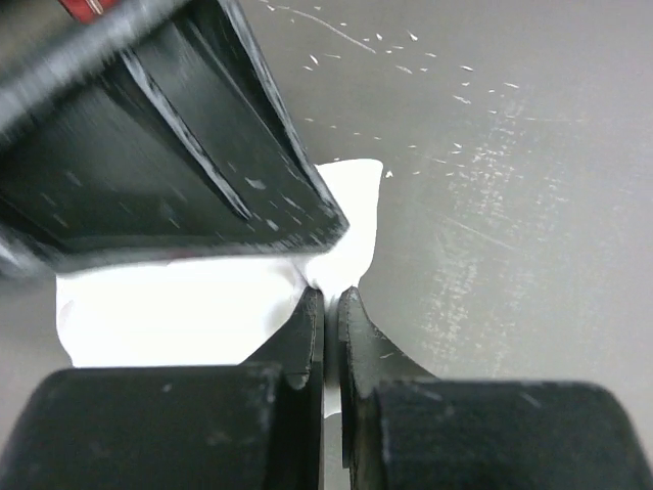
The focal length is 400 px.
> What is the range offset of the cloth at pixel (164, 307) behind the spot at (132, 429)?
5.2 inches.
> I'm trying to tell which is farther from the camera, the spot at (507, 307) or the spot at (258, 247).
The spot at (507, 307).
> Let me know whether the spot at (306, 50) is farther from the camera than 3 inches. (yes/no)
Yes.
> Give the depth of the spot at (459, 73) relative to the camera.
6.2 inches.
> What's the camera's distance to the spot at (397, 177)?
6.3 inches.
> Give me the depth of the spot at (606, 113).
6.0 inches.
